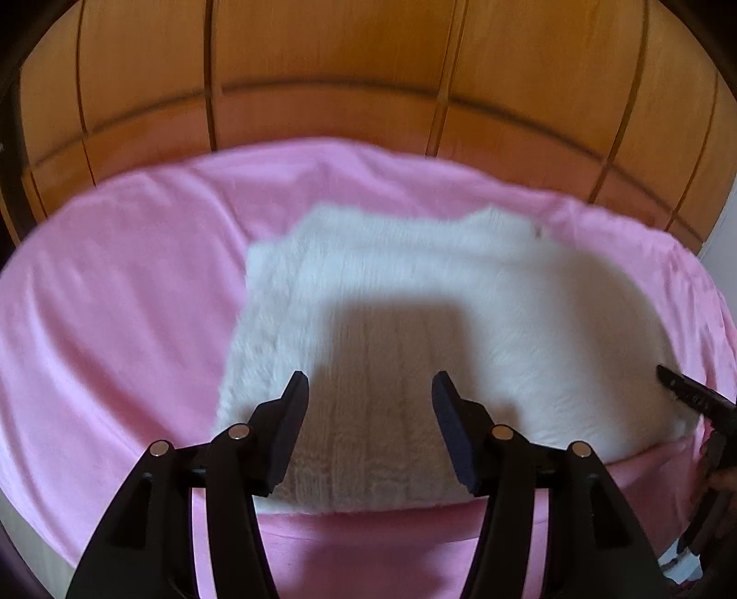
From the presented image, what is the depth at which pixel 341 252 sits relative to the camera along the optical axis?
20.6 centimetres

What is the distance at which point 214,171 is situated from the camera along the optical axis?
343mm

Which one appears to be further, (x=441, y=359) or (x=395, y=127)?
(x=395, y=127)

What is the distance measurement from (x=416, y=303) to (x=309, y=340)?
72mm

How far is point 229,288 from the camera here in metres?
0.213

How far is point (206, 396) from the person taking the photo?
6.19 inches

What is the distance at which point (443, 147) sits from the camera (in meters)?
0.413

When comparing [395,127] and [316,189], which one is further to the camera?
[395,127]

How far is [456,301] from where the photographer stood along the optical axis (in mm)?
188

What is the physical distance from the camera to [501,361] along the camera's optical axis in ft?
0.528

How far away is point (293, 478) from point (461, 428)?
8.1cm

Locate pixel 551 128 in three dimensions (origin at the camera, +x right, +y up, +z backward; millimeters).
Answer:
(333, 325, -352)

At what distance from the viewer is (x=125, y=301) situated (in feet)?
0.625

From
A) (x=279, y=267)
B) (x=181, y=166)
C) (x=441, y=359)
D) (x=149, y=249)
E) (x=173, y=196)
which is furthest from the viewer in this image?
(x=181, y=166)

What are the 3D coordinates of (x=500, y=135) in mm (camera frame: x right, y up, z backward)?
(231, 300, -383)

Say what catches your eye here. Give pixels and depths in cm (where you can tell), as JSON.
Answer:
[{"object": "blurred white knit garment", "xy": [415, 286], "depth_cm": 19.2}, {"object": "pink sheet", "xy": [115, 286]}]

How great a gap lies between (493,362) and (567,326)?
83 mm

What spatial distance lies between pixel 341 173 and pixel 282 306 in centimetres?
25.5
